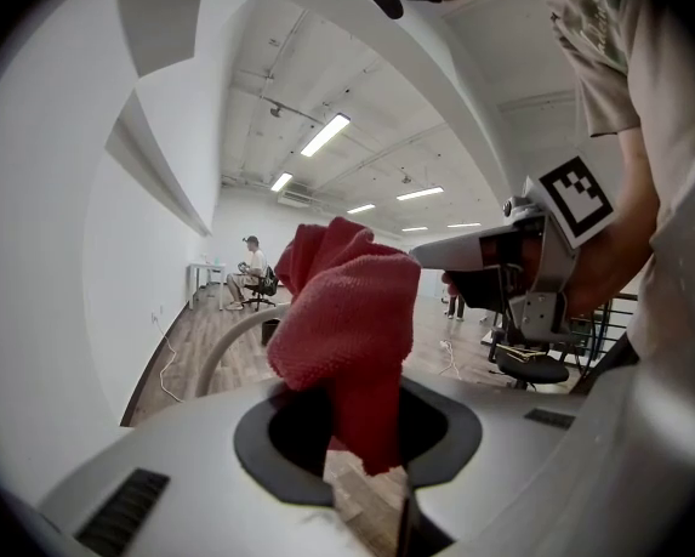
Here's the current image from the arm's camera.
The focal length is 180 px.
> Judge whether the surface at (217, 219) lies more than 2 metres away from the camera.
yep
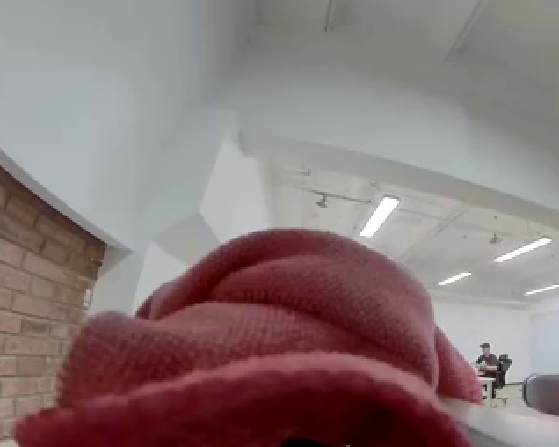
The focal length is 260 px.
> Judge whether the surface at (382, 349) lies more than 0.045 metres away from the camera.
yep
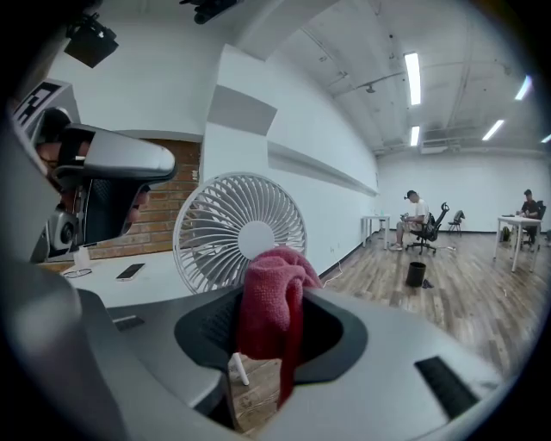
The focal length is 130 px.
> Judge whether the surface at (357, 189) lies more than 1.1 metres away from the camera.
yep
